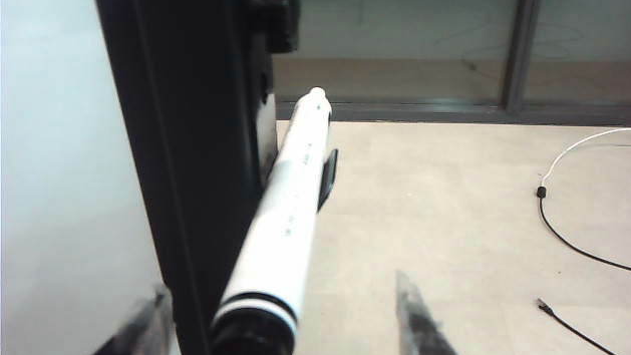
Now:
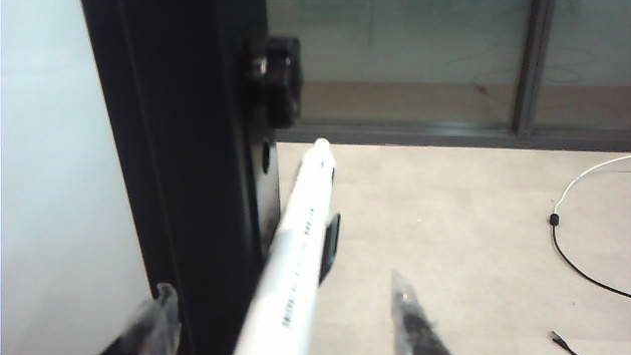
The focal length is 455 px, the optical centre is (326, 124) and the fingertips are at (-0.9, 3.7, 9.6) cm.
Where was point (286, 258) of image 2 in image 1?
[286, 182]
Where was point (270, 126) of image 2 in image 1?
[269, 53]
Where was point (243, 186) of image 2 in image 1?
[243, 113]
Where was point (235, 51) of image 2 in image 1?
out of view
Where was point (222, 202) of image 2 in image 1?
[222, 128]
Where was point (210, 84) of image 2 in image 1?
[209, 4]
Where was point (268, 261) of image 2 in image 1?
[268, 186]
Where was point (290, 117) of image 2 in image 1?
[289, 42]
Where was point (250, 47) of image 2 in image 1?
out of view
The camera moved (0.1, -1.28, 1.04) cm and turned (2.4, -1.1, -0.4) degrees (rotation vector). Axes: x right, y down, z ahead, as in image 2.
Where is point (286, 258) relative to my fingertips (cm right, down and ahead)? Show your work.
Match in image 1: (286, 182)
Lens distortion: small
Without the rotation = (286, 182) rotated by (-2.4, 1.1, 0.4) degrees = (294, 201)
Parallax in y = 201 - 258 = -57 px
Pixels from centre = 201 - 124 = 77 px
Depth = (focal length * move down - pixels from centre * move ahead) / parallax = (455 * (-1.28) - 77 * 1.04) / (-57) = (-582.4 - 80.08) / (-57) = -662.48 / (-57) = 11.6 cm
Right of the camera = (x - centre x) * depth / focal length = (286 - 326) * 11.6 / 455 = -1.0 cm
Down from the camera = (y - centre y) * depth / focal length = (258 - 124) * 11.6 / 455 = 3.4 cm
Offset = (right, down, depth) - fingertips = (-1.0, 3.4, 11.6) - (-0.9, 3.7, 9.6) = (-0.1, -0.3, 2.0) cm
Between the fingers? no
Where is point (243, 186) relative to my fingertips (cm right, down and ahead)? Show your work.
Match in image 1: (243, 113)
Lens distortion: small
Without the rotation = (243, 113) rotated by (-2.4, 1.1, 0.4) degrees = (252, 132)
Parallax in y = 132 - 186 = -54 px
Pixels from centre = 132 - 124 = 8 px
Depth = (focal length * move down - pixels from centre * move ahead) / parallax = (455 * (-1.28) - 8 * 1.04) / (-54) = (-582.4 - 8.32) / (-54) = -590.72 / (-54) = 10.9 cm
Right of the camera = (x - centre x) * depth / focal length = (243 - 326) * 10.9 / 455 = -2.0 cm
Down from the camera = (y - centre y) * depth / focal length = (186 - 124) * 10.9 / 455 = 1.5 cm
Offset = (right, down, depth) - fingertips = (-2.0, 1.5, 10.9) - (-0.9, 3.7, 9.6) = (-1.1, -2.2, 1.3) cm
Between the fingers? no
